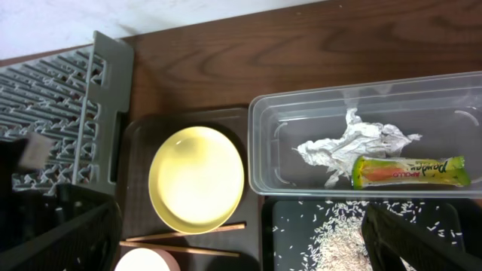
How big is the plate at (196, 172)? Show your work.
Physical size ≈ 18.6 cm
Edge pixels: (196, 126), (196, 233)
Apparent size = 233 - 126 = 107 px
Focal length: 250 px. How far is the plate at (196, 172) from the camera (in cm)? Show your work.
Distance from the camera = focal length × physical size / apparent size = 250 × 18.6 / 107 = 43.5 cm
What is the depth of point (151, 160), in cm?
48.7
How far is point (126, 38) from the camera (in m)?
0.58
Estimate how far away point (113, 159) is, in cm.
48.6
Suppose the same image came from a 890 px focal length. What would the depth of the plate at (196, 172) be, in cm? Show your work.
Distance from the camera = focal length × physical size / apparent size = 890 × 18.6 / 107 = 154.7 cm
